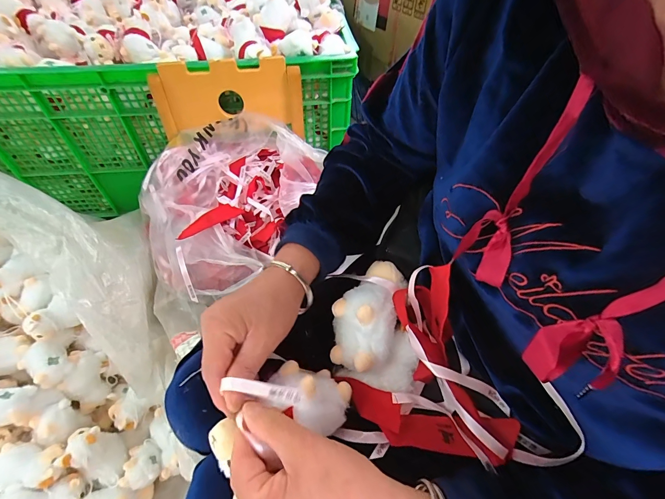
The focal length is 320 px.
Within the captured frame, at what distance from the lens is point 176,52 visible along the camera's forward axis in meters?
0.647

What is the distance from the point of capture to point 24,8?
0.683m

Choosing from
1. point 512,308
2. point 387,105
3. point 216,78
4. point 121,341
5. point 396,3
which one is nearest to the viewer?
point 512,308

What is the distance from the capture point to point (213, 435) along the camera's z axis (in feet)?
0.873

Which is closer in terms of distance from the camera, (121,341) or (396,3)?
(121,341)

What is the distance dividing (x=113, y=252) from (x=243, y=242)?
0.743ft

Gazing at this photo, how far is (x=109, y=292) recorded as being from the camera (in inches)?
21.27

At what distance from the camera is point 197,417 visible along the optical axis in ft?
1.011

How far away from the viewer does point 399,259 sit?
39.3 cm

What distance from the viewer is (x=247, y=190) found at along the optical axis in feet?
2.233

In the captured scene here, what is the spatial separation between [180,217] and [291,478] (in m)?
0.536

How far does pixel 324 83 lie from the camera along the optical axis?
0.697 metres

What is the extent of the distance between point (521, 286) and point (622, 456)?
0.129m

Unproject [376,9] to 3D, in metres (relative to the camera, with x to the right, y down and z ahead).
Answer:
(0.122, -0.664, 0.899)

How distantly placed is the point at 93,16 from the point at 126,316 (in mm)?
739

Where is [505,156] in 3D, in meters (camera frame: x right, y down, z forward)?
(0.122, -0.066, 0.230)

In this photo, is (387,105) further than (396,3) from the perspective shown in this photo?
No

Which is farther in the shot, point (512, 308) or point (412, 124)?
point (412, 124)

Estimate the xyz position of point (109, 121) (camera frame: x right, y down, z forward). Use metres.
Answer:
(-0.471, -0.269, 0.685)

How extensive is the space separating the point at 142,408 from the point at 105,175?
54.3 cm

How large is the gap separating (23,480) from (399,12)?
48.31 inches

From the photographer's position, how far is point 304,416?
27.4 centimetres

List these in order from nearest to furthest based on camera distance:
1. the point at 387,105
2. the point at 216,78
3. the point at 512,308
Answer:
the point at 512,308 < the point at 387,105 < the point at 216,78
